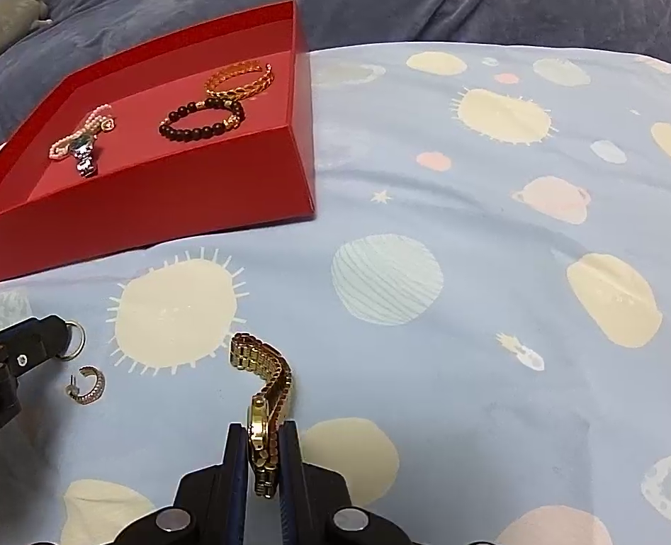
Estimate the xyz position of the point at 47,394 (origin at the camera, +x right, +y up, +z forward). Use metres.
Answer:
(-0.132, -0.054, 0.164)

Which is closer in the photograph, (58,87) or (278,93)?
(278,93)

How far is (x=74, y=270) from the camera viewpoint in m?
0.215

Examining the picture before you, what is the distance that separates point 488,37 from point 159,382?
2.553 feet

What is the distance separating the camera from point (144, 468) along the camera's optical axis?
138mm

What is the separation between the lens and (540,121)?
24.7 centimetres

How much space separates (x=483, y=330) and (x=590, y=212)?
9.7cm

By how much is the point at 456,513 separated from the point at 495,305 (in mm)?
81

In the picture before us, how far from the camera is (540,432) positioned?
0.130 m

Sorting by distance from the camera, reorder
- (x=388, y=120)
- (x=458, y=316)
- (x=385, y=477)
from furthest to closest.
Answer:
1. (x=388, y=120)
2. (x=458, y=316)
3. (x=385, y=477)

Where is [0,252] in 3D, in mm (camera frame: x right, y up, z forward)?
(-198, 18, 205)

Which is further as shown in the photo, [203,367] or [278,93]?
[278,93]

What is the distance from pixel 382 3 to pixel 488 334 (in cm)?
70.3

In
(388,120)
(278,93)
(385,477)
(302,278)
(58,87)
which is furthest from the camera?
(58,87)

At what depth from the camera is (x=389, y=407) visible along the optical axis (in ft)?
0.475

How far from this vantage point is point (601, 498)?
11.1cm

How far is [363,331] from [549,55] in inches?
12.49

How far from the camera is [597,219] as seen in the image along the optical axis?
18.8 cm

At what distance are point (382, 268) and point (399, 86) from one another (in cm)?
17.2

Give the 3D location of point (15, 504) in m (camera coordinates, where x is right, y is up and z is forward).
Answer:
(-0.132, -0.096, 0.127)

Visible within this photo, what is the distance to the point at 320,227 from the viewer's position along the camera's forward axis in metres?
0.206

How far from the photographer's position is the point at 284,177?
0.188 m

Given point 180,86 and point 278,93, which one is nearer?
point 278,93
